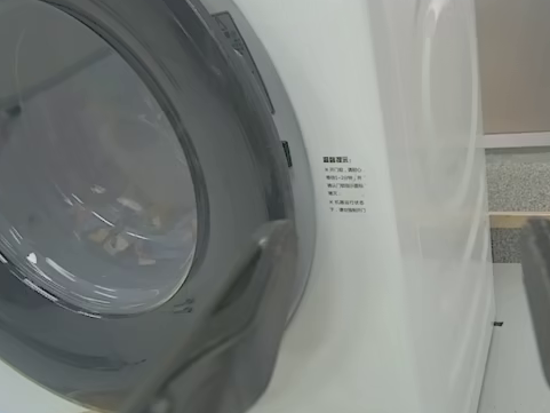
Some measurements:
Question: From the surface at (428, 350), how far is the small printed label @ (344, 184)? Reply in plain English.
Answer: Just about 0.188 m.

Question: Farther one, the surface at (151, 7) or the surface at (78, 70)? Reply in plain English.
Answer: Probably the surface at (78, 70).

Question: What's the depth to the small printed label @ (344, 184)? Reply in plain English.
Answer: 0.433 m from the camera.

